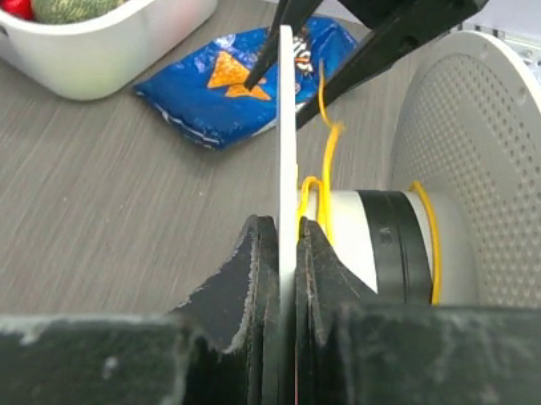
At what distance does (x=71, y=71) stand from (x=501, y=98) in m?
0.571

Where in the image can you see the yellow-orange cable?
(328, 154)

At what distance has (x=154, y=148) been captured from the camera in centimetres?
65.4

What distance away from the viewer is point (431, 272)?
16.9 centimetres

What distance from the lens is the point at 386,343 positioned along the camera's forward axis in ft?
0.112

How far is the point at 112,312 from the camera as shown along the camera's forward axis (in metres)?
0.546

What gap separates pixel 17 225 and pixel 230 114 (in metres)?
0.267

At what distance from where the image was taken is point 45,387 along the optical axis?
0.109ft

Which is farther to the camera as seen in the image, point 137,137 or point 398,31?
point 137,137

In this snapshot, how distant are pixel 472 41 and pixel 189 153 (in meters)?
0.517

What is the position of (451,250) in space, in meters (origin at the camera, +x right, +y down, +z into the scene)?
(0.059, 0.016, 0.170)

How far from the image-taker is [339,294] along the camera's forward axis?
0.090 metres

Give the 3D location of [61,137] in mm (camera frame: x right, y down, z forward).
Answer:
(-257, -81, 651)

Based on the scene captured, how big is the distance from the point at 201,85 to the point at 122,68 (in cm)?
10.0

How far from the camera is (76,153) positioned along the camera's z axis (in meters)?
0.640

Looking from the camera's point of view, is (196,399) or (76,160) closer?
(196,399)

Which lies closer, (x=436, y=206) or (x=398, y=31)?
(x=436, y=206)

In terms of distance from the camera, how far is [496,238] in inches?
5.90
